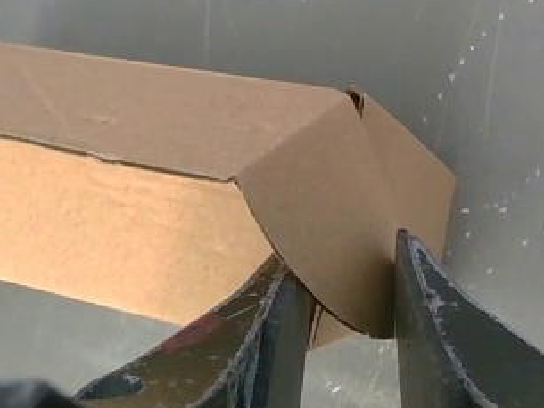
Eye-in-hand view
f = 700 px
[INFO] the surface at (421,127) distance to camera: 33.3cm
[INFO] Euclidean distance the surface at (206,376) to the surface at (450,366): 2.8cm
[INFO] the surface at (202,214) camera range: 16.1cm
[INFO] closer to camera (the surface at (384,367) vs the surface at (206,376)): the surface at (206,376)
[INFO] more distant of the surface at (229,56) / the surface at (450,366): the surface at (229,56)
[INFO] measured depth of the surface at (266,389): 8.9cm
